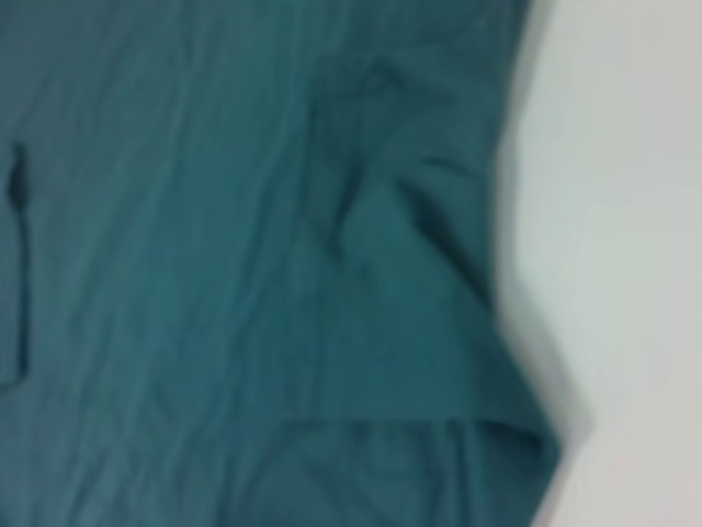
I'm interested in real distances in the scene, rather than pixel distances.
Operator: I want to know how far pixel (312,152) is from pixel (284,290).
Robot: 7.9 cm
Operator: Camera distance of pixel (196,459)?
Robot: 35.7 cm
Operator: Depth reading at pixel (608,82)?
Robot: 29.2 cm
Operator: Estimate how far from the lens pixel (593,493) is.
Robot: 25.6 cm
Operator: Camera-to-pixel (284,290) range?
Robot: 35.3 cm
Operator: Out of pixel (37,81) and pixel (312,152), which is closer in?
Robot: pixel (312,152)
